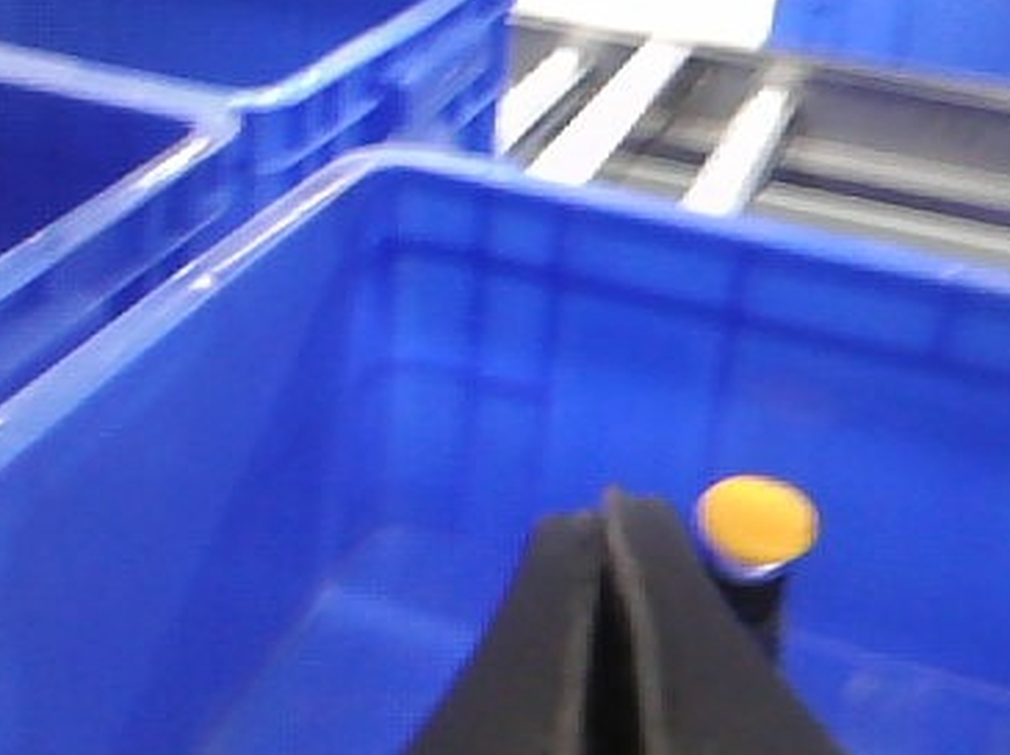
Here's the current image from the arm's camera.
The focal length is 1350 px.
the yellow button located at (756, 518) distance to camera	42.5 cm.
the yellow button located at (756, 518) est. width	3.7 cm.
